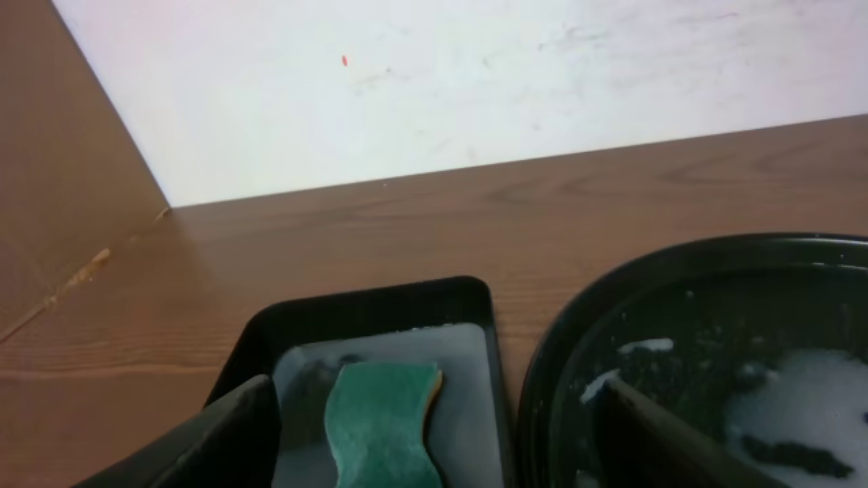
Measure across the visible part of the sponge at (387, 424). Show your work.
Physical size ≈ 6.1 cm
Edges: (324, 424), (426, 424)
Size in pixels = 426 - 324 = 102 px
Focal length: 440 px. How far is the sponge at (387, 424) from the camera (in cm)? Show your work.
Depth = focal length · physical size / size in pixels = 440 · 6.1 / 102 = 26.3 cm
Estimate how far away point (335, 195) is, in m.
0.62
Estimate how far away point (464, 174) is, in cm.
59.8
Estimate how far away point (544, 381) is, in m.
0.28
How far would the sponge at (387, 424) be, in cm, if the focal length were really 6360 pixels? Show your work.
Depth = focal length · physical size / size in pixels = 6360 · 6.1 / 102 = 380.4 cm
